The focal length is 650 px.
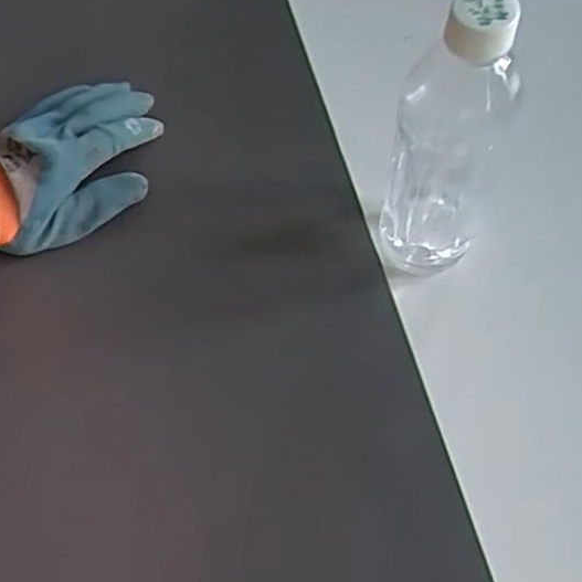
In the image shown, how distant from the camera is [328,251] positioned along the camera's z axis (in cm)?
46.3

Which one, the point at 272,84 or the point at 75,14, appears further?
the point at 75,14

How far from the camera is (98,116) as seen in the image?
18.96 inches

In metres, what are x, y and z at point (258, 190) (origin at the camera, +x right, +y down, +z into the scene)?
(-0.024, -0.076, 0.492)

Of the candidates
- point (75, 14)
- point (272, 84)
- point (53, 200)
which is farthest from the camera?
point (75, 14)

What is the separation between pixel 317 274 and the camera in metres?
0.455

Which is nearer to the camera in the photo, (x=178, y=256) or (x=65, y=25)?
(x=178, y=256)

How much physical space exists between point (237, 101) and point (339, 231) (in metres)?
0.225

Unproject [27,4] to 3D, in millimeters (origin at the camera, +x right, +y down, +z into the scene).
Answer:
(-437, -474, 1067)

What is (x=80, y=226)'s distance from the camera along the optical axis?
1.533ft

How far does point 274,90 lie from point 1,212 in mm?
282

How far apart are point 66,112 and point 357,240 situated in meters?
0.240

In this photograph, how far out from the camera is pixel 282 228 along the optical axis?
476 mm

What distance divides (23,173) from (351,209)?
234mm

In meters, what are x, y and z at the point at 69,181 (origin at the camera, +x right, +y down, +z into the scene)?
(-0.158, -0.078, 0.461)

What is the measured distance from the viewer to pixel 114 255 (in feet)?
1.559

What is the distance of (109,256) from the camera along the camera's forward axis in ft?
1.559

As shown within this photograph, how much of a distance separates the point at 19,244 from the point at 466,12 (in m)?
0.332

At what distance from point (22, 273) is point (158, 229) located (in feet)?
0.340

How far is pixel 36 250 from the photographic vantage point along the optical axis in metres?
0.467

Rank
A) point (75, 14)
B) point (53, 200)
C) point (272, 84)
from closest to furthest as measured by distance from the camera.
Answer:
1. point (53, 200)
2. point (272, 84)
3. point (75, 14)

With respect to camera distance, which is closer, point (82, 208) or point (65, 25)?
point (82, 208)

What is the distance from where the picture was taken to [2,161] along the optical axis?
461mm
